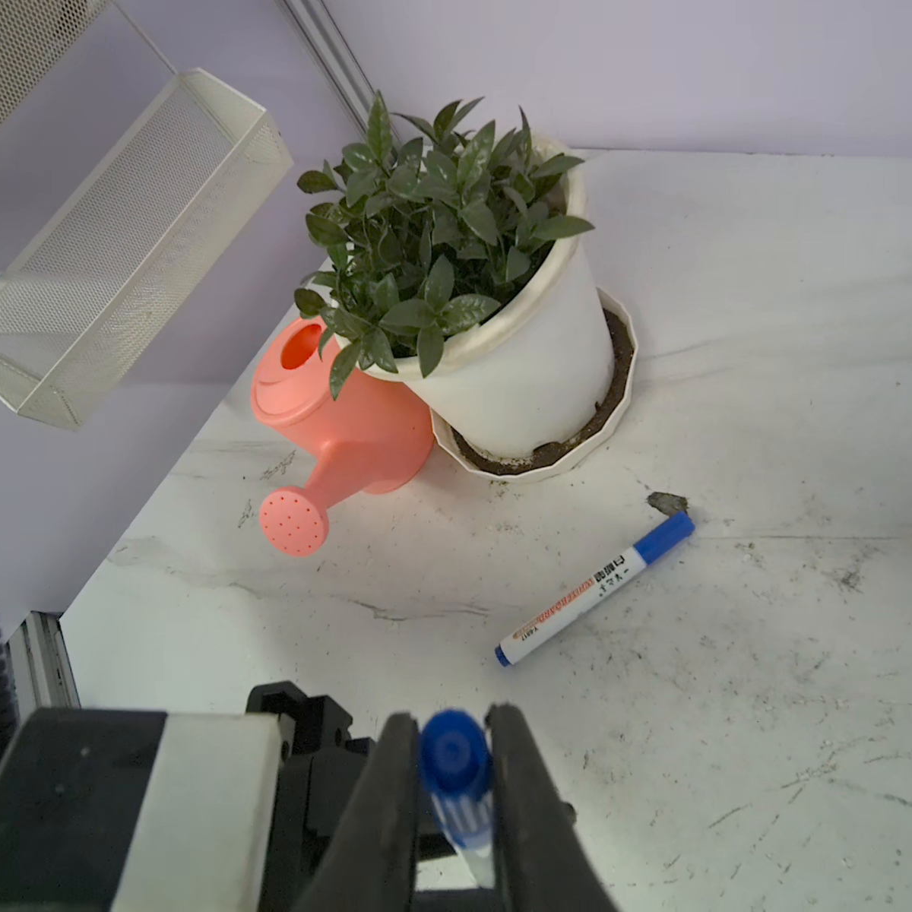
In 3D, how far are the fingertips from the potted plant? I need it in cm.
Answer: 21 centimeters
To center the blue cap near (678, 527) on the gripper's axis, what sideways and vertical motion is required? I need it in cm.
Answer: 13 centimeters to the right and 8 centimeters down
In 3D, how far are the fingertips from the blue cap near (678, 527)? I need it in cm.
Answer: 24 centimeters
